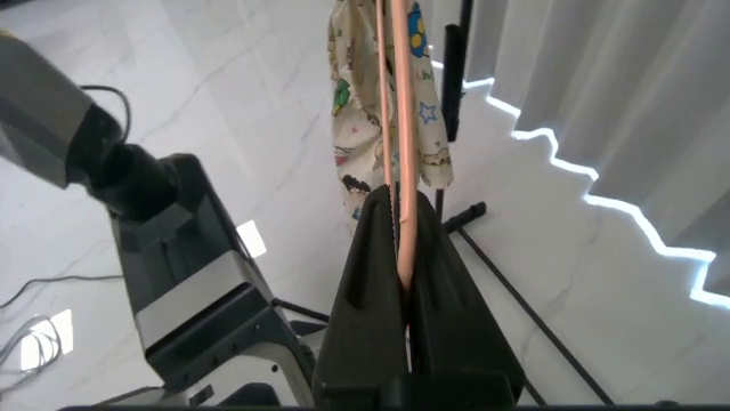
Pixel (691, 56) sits 0.768m from the camera.
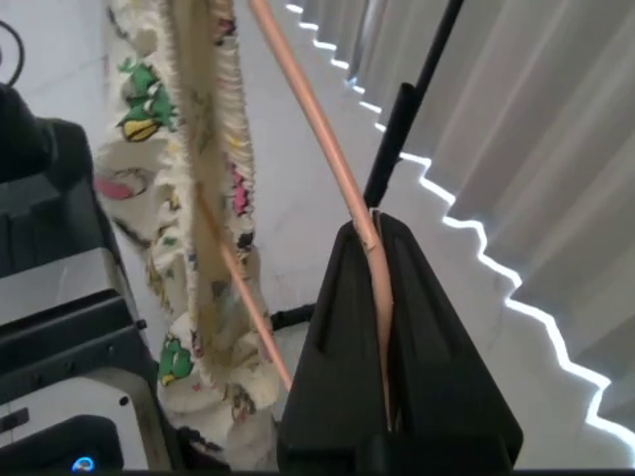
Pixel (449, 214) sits 1.561m from the camera.
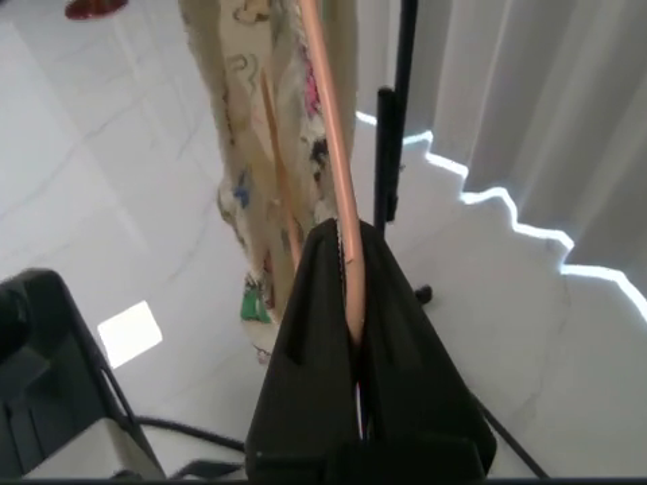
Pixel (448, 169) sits 1.524m from the camera.
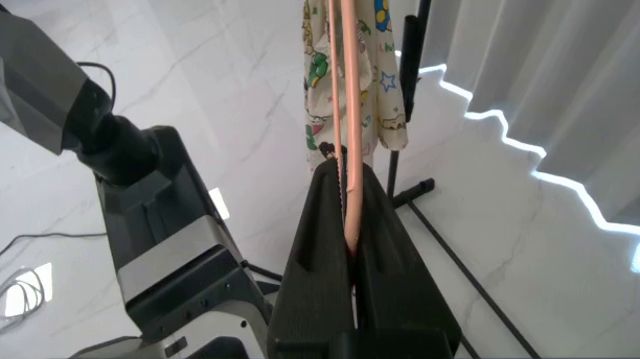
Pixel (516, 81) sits 1.300m from the camera.
